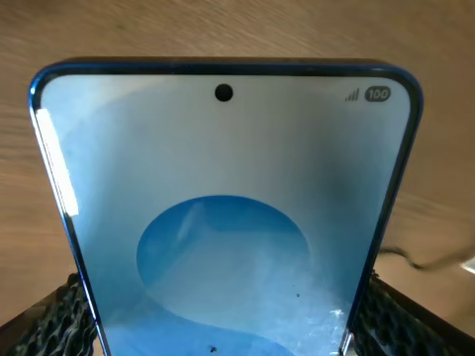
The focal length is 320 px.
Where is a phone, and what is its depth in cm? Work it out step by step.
Location: (225, 161)
Opposite edges: (58, 207), (391, 207)
Span in the image = 391 - 58 = 333 px
Actual span ≈ 7.3 cm
Distance = focal length * actual span / span in the image = 320 * 7.3 / 333 = 7.0 cm
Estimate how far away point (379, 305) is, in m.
0.08
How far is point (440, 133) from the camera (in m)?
0.27
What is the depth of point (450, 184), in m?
0.33
